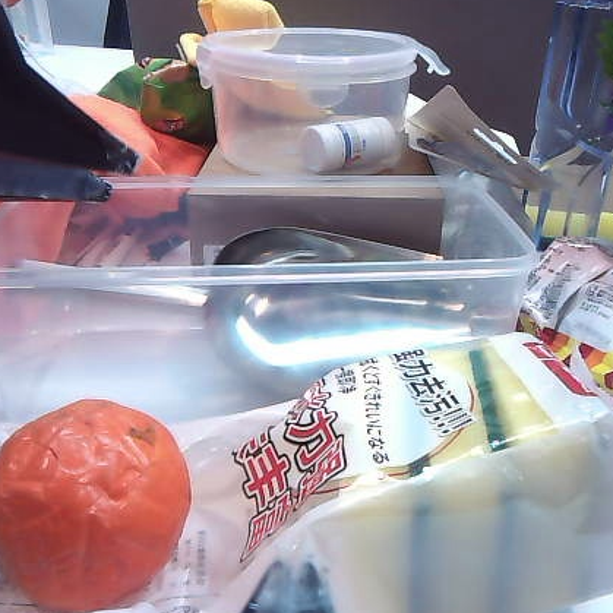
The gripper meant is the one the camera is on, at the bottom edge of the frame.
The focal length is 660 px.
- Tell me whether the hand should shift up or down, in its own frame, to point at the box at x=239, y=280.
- For pointing at the box at x=239, y=280, the required vertical shift in the end effector's frame is down.
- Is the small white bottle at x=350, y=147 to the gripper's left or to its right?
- Right, no doubt.
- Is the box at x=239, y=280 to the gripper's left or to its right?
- Left, no doubt.
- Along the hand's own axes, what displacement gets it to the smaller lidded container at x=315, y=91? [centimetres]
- Shift 1.3 cm left, 3.8 cm up and 39.0 cm forward.
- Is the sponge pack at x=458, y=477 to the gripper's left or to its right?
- Right, no doubt.
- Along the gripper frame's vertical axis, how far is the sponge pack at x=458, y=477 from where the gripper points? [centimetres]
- In the gripper frame, the vertical correction needed to align with the sponge pack at x=458, y=477 is 5.1 cm down.
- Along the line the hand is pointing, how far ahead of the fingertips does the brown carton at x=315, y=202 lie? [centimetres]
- Looks like 35.5 cm.
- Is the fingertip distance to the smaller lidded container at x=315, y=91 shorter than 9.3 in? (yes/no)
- No
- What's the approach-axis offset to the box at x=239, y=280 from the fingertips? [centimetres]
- Roughly 21.3 cm.
